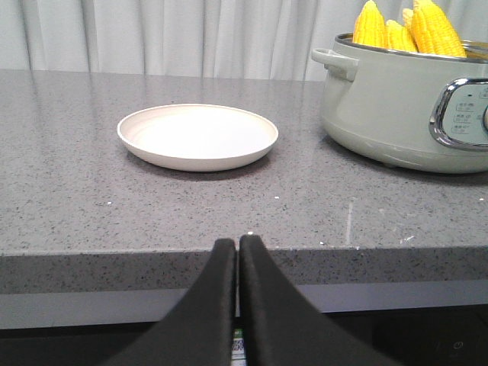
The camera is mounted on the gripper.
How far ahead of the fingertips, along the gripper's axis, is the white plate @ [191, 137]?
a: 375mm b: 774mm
a
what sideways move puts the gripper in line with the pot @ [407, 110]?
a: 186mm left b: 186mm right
b
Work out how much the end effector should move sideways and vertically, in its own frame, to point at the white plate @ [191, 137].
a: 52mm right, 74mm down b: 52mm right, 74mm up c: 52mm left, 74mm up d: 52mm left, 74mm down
d
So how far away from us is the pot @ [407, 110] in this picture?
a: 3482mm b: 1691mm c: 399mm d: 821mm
c
